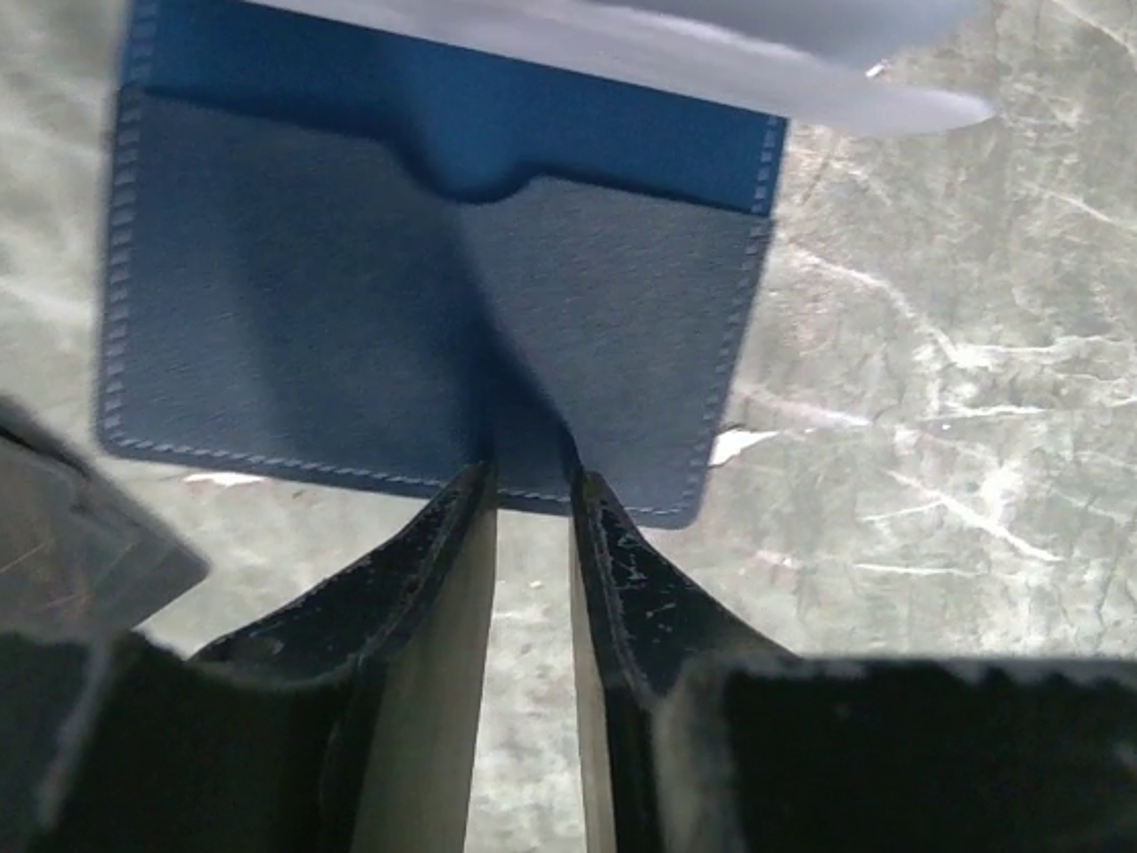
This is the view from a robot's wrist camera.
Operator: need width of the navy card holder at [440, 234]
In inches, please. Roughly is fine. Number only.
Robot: 4
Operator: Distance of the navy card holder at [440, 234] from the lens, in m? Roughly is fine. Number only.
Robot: 0.15
